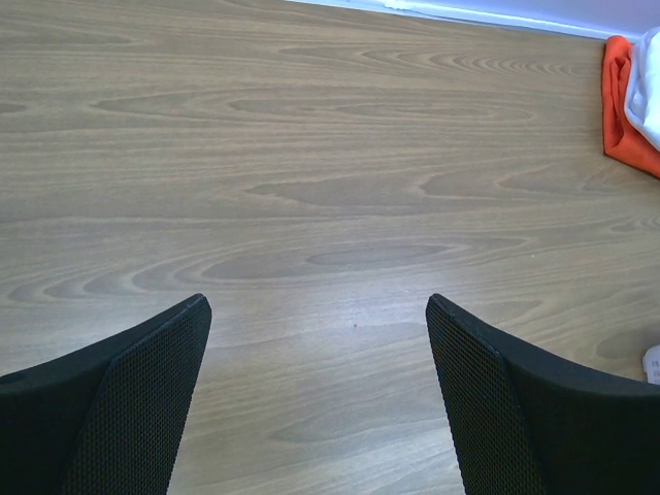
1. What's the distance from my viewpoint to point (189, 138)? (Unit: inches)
15.0 in
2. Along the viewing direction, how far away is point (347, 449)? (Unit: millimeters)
350 mm
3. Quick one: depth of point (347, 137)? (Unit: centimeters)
43.4 cm
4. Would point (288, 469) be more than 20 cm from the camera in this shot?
yes
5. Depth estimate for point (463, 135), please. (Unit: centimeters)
48.4 cm
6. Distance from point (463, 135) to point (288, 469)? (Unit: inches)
15.9 in
